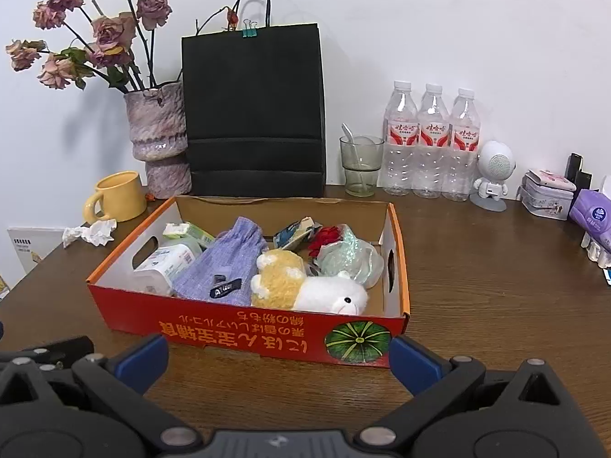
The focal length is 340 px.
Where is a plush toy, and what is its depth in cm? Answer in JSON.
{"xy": [311, 288], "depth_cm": 33.6}
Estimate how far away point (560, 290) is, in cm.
36.6
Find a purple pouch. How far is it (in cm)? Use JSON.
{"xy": [229, 261], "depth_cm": 42.0}
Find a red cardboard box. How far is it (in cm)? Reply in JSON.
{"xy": [243, 334], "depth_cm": 31.3}
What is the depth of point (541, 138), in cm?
53.6
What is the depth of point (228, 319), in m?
0.304
